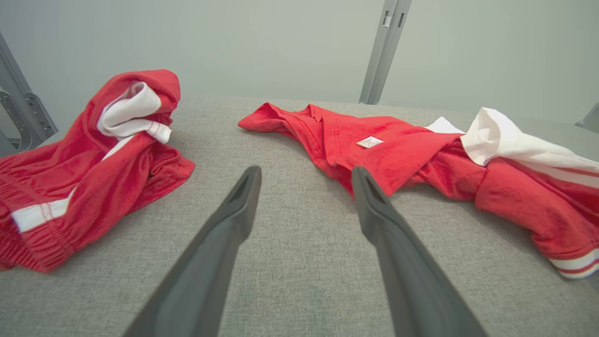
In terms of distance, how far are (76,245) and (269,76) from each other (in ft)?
1.996

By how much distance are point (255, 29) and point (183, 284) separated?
65.6 cm

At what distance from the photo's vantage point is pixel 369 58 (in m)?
0.667

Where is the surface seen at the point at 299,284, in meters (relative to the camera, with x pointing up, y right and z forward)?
(-0.086, 0.000, 0.157)

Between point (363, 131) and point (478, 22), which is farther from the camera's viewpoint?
point (478, 22)

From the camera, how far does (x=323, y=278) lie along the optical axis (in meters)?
0.162

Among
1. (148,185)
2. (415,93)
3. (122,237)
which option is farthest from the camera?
(415,93)

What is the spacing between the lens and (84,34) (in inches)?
21.15

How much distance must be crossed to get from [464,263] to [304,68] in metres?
0.610

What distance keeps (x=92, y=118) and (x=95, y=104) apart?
0.41 inches

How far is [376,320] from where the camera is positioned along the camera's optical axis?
0.146 metres

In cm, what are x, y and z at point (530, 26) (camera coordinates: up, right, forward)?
(40.5, 69.8, 64.3)

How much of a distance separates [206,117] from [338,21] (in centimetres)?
47.9

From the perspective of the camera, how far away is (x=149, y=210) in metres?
0.190

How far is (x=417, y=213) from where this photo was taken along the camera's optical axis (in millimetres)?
212

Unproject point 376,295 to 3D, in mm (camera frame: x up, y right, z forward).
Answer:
(-94, 53, 157)

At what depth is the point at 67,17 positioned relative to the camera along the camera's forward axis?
20.05 inches

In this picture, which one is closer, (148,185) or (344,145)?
(148,185)

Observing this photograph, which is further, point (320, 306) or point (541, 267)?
point (541, 267)

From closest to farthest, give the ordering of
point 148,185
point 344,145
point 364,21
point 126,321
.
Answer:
point 126,321 → point 148,185 → point 344,145 → point 364,21

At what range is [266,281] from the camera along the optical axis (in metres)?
0.157

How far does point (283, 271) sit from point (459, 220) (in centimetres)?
17.0

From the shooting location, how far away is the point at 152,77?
0.183m
